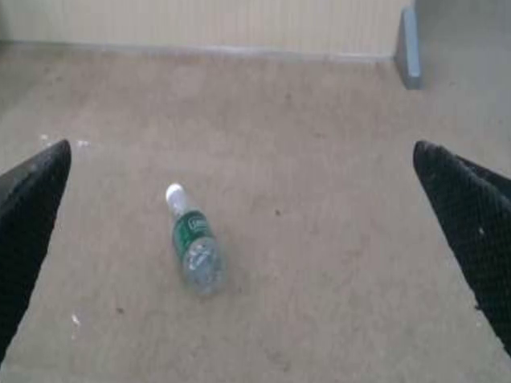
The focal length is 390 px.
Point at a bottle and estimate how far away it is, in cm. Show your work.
Position in the image: (197, 249)
Opposite edges: (173, 245), (211, 232)
Apparent span = √((211 - 173)² + (245 - 232)²) = 40 px
True span ≈ 5.5 cm
Depth = focal length · true span / apparent span = 390 · 5.5 / 40 = 53.6 cm
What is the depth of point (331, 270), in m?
0.56
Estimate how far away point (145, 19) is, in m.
1.16
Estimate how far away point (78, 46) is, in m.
1.21
